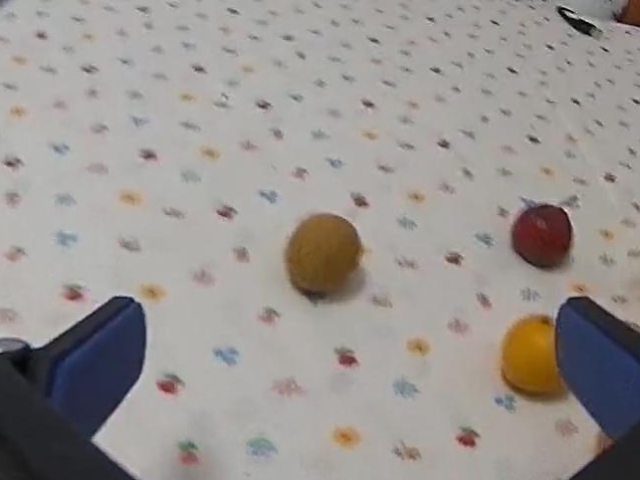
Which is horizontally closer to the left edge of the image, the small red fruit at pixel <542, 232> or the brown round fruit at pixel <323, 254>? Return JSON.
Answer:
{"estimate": "the brown round fruit"}
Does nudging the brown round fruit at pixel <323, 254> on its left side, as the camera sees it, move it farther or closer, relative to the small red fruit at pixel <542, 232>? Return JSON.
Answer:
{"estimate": "closer"}
